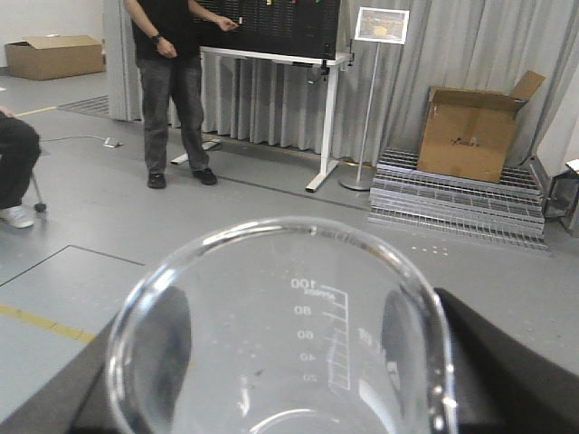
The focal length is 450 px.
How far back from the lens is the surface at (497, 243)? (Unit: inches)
approx. 96.6 in

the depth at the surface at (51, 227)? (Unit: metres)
approx. 2.267 m

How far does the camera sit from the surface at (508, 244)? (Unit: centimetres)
approx. 245.0 cm

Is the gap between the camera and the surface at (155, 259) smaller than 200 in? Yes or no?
yes

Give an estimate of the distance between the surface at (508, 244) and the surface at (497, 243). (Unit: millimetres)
approx. 61 mm

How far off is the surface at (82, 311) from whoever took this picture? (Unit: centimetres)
approx. 170.0 cm

